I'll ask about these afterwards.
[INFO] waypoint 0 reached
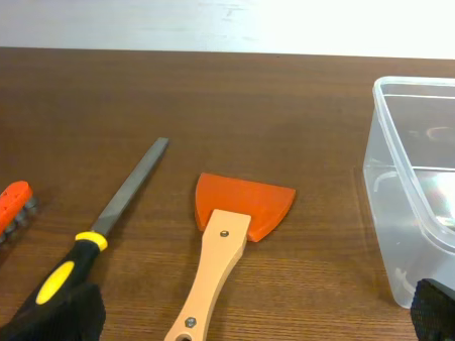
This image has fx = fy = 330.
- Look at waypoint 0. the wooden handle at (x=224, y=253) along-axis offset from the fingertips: 13.4cm
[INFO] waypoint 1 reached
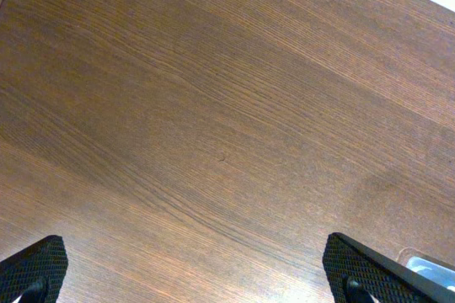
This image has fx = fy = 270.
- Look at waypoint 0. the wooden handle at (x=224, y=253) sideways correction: 2.8cm to the left
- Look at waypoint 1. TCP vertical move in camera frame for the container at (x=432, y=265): down
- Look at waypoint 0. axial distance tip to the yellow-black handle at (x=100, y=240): 14.5cm
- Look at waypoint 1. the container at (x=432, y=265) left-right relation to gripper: right
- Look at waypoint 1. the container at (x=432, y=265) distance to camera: 37.7cm
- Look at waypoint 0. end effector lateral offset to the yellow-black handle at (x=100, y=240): 12.9cm to the left
